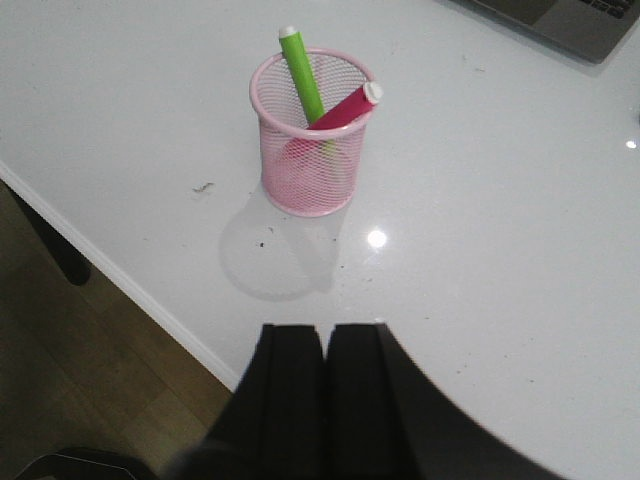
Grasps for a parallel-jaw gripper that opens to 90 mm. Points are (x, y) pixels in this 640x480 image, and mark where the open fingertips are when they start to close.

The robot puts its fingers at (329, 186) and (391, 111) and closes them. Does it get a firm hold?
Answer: No

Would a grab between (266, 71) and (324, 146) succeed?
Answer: No

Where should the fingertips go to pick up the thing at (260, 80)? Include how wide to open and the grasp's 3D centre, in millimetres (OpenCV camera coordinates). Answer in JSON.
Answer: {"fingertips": [[259, 158], [336, 96]], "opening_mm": 84, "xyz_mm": [-12, -74, 357]}

